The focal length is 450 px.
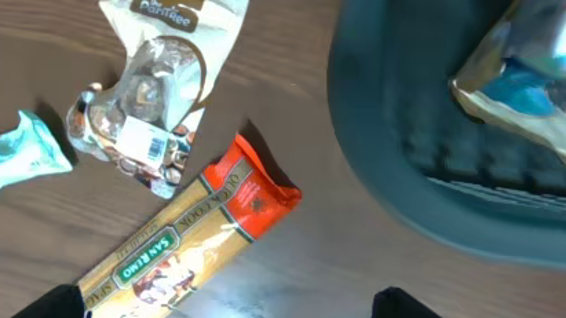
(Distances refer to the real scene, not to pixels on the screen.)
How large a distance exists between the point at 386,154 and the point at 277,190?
0.264 meters

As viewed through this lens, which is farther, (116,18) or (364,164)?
(116,18)

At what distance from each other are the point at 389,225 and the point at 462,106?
5.08 inches

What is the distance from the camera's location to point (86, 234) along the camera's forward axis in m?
0.466

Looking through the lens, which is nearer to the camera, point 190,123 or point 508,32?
point 508,32

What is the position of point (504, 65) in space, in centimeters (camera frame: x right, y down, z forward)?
(16.8, -7.2, 36.3)

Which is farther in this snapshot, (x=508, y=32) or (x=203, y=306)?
(x=203, y=306)

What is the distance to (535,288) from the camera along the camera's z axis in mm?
442

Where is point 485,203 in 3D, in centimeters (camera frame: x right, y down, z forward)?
(7.8, 1.7, 18.6)

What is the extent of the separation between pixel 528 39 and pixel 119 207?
15.67 inches

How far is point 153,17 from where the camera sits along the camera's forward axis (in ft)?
1.451

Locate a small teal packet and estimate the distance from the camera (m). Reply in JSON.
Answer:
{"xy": [4, 154], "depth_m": 0.443}

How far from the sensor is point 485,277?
0.445 m

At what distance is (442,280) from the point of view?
446 millimetres

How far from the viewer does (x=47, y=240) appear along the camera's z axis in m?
0.469

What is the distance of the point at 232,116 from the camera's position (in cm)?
46.8

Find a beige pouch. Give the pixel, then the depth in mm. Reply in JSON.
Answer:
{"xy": [152, 83], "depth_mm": 448}

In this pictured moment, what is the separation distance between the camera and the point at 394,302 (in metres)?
0.089

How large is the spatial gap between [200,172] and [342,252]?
16.4 centimetres
